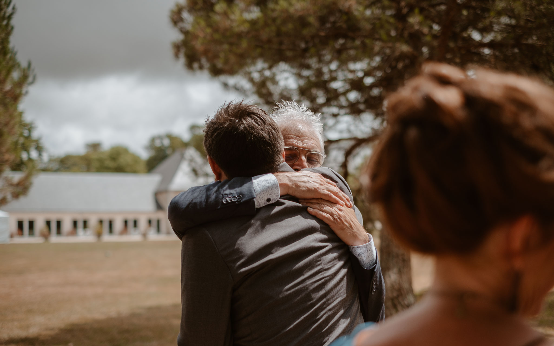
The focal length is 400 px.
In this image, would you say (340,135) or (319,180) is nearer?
(319,180)

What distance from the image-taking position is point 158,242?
38812 millimetres

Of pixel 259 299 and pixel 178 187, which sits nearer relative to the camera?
pixel 259 299

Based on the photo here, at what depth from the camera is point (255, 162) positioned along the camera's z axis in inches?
67.3

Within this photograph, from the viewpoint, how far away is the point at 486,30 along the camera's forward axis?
20.1ft

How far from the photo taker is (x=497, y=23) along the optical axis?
591 centimetres

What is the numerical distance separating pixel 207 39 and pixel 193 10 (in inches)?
57.4

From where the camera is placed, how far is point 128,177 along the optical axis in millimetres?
52438

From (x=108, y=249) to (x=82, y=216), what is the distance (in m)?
18.1

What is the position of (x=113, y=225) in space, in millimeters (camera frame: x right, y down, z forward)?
(-19431, 6220, 47188)

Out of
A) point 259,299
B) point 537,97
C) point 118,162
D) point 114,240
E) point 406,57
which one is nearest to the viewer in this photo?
point 537,97

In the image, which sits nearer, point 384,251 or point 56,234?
point 384,251

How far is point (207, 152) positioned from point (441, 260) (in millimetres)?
1170

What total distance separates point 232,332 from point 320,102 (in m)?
6.84

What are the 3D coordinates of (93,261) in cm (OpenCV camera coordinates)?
(-1038, 502, 2250)

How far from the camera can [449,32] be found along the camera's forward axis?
6.00m

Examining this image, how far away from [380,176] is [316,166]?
1622 mm

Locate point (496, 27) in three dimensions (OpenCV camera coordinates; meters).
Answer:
(3.41, -2.27, 6.18)

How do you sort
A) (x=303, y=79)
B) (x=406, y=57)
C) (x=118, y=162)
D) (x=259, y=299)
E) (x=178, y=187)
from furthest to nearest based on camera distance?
(x=118, y=162) > (x=178, y=187) > (x=303, y=79) > (x=406, y=57) > (x=259, y=299)

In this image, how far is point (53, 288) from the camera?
1434 centimetres

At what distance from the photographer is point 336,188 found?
1.84 m

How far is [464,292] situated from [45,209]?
1999 inches

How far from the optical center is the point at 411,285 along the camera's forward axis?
7.80 meters
